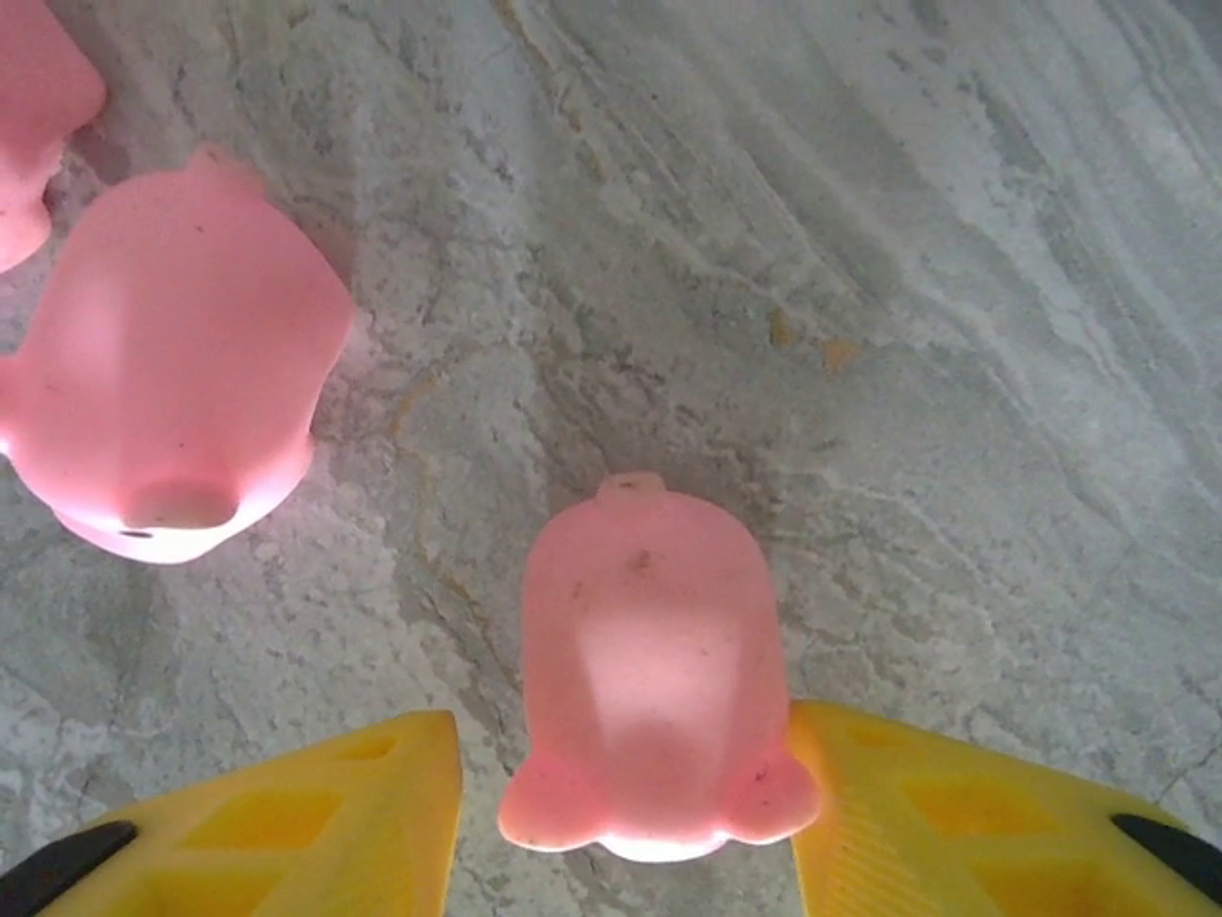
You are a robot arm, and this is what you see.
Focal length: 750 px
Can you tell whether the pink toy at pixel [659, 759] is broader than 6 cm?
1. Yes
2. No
2
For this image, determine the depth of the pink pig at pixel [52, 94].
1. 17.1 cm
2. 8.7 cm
2
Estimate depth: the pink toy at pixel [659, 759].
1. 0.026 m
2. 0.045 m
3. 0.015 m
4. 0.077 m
4
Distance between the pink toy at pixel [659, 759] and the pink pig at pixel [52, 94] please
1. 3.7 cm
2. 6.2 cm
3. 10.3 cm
3
